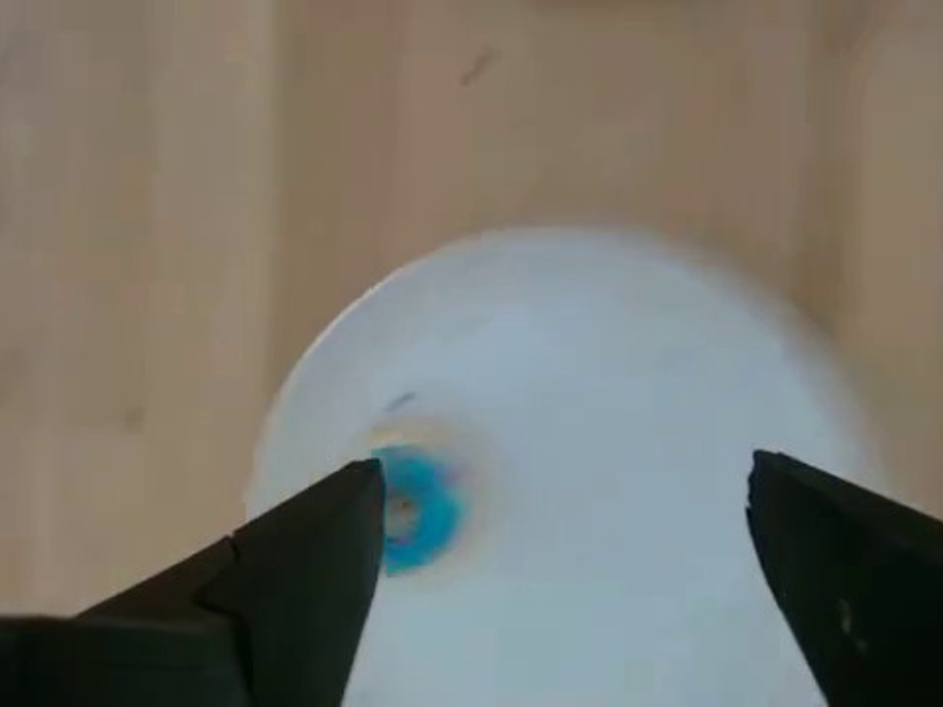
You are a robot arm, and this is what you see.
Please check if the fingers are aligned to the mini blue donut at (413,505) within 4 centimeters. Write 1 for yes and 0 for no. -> 0
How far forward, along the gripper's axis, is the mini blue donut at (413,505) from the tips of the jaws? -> Approx. 9 centimeters.
